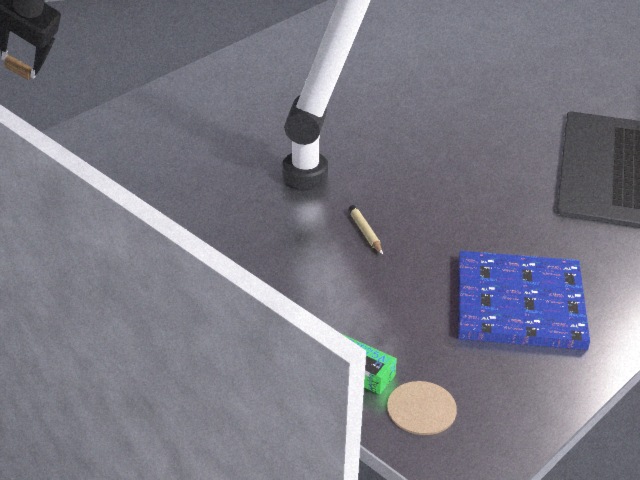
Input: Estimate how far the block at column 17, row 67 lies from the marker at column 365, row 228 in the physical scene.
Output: 70 centimetres
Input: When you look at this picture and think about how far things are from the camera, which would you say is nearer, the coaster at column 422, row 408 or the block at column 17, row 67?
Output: the coaster
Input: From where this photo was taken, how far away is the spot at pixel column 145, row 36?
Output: 411 centimetres
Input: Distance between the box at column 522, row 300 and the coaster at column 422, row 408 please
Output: 28 centimetres
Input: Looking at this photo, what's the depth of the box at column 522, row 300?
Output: 169 centimetres
